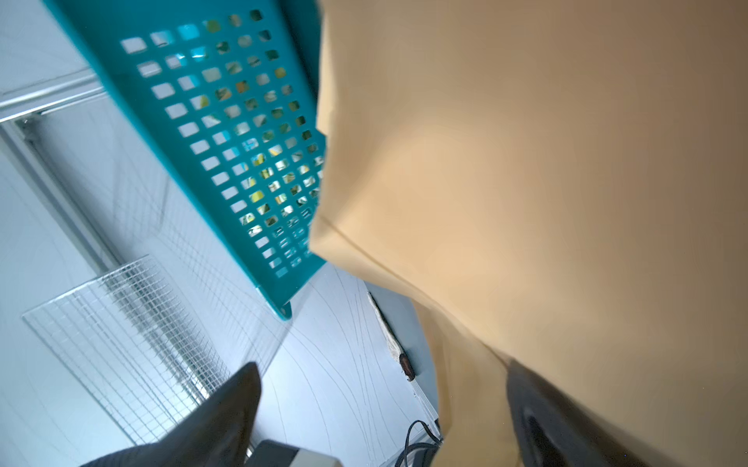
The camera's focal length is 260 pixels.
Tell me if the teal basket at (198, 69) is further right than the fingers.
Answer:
No.
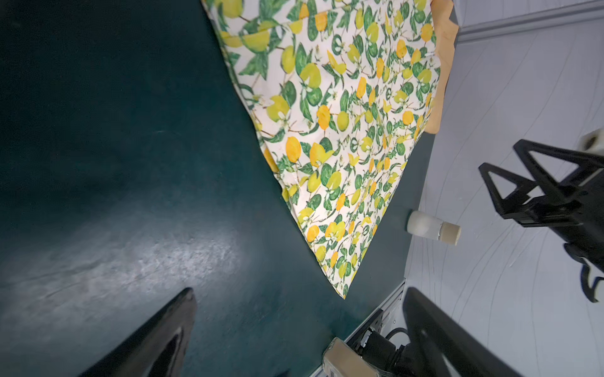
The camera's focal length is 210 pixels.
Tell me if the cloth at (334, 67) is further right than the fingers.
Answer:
Yes.
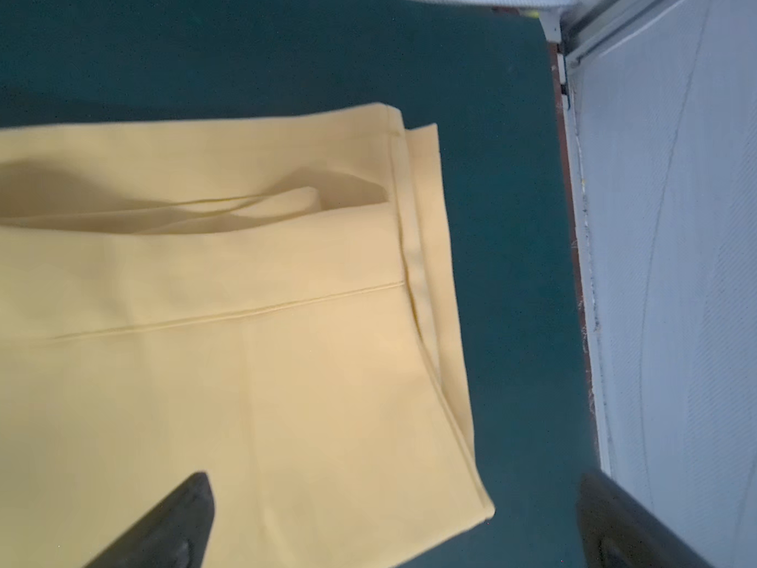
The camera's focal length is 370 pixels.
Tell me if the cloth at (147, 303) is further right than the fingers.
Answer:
No.
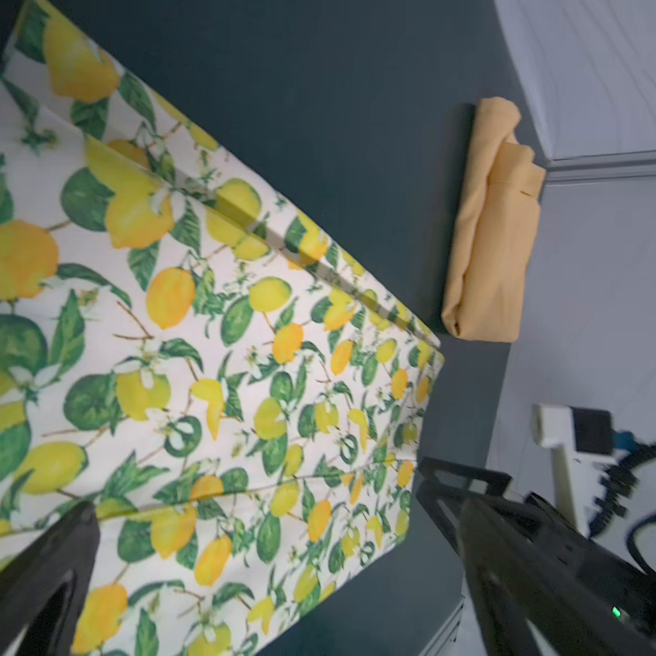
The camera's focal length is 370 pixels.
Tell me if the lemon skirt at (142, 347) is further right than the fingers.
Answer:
No.
